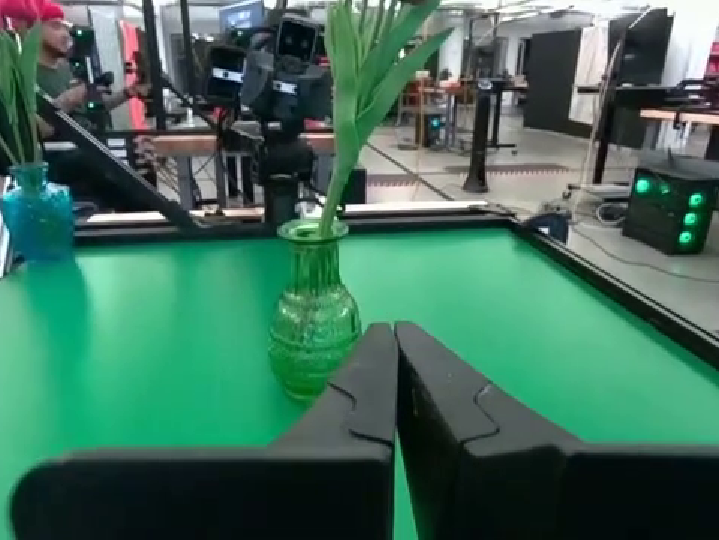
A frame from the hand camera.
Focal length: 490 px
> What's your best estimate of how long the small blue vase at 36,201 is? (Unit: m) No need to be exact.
approx. 0.13 m
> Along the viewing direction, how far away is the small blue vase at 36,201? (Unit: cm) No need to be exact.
approx. 63 cm
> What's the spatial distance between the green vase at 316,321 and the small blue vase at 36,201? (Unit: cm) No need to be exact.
approx. 49 cm
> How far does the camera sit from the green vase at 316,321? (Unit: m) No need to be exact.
approx. 0.34 m
